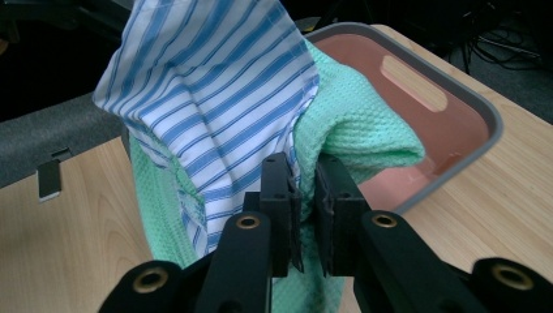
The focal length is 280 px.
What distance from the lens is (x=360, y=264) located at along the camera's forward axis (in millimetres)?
71

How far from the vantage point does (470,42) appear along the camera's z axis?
148.3 centimetres

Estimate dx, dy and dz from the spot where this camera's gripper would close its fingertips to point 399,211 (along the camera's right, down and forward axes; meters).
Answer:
(0.071, 0.030, 0.071)

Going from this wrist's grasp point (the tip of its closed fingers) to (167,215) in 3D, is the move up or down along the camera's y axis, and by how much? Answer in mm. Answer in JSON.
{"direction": "down", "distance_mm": 26}

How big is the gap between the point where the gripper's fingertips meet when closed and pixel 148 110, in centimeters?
6.6

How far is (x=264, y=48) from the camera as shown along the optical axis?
116 millimetres

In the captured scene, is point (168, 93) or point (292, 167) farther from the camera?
point (168, 93)

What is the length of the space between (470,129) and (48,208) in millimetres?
414

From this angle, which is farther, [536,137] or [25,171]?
[25,171]

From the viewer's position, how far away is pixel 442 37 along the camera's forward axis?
1.354 meters

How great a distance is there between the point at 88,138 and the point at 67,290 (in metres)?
1.064

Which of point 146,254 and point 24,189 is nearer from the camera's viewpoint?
point 146,254

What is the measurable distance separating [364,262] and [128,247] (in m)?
0.258

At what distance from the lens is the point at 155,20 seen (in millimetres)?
99

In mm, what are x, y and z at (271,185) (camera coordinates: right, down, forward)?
(-1, 8, 78)

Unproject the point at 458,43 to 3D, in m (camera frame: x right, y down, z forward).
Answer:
(0.920, -0.568, 1.419)

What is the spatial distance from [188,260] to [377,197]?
196 mm

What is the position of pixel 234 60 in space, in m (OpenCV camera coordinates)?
(-0.018, -0.041, 0.123)

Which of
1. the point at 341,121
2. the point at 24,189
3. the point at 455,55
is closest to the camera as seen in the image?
the point at 341,121

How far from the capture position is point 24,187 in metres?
0.305

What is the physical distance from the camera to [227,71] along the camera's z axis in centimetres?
12.4

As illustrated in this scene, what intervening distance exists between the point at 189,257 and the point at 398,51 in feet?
0.880

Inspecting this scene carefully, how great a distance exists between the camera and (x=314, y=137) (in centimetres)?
8.8

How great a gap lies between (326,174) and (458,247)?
24.0cm

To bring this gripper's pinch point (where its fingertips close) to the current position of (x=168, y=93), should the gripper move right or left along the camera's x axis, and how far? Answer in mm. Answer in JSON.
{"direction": "left", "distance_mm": 54}

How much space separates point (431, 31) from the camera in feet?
4.503

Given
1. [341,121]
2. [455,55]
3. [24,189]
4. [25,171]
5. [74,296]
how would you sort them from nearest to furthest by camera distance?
[341,121], [74,296], [24,189], [25,171], [455,55]
